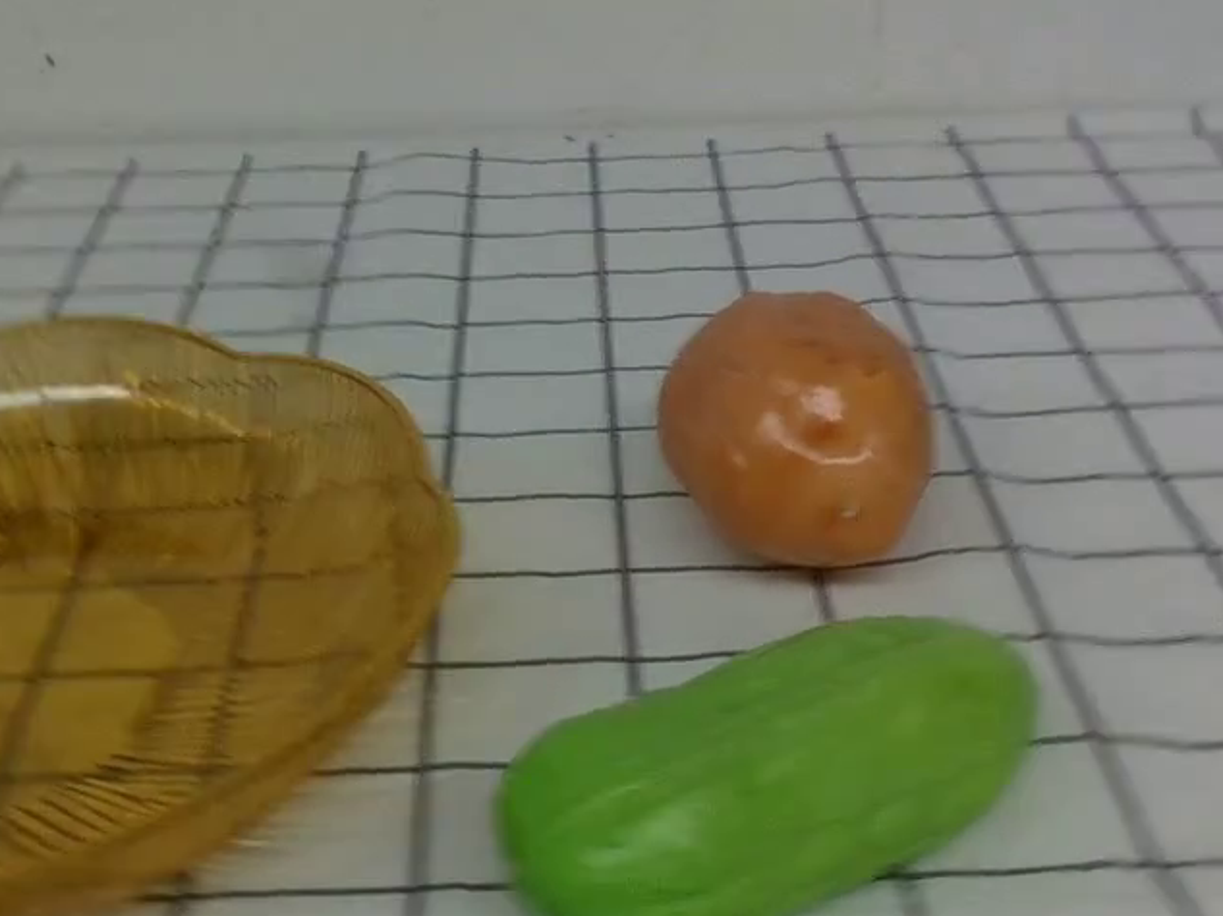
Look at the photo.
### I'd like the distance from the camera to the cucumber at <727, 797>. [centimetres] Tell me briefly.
The estimated depth of the cucumber at <727, 797> from the camera is 31.9 centimetres.

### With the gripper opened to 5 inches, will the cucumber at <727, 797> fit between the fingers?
yes

